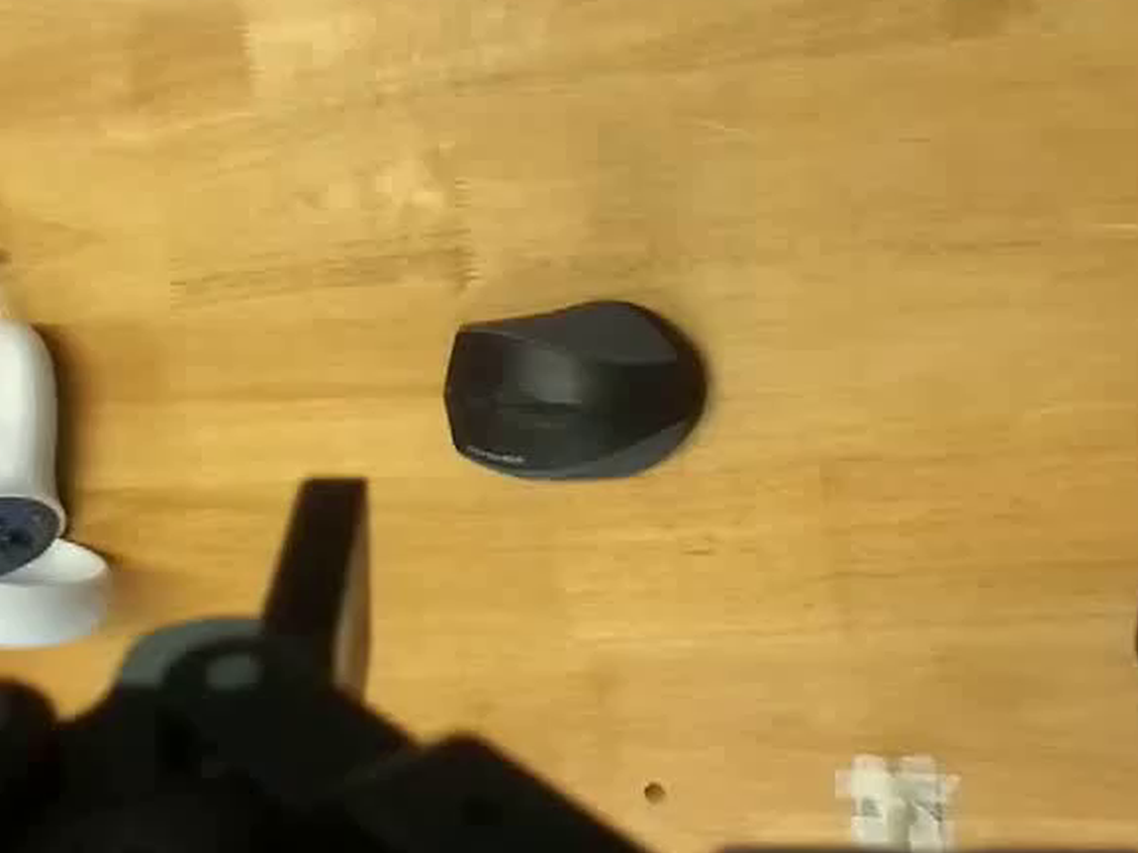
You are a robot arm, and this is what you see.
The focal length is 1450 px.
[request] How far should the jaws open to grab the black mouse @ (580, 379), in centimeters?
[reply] 6.7 cm
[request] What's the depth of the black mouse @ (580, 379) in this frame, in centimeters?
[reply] 55.3 cm
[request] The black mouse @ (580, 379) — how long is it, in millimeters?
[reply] 102 mm
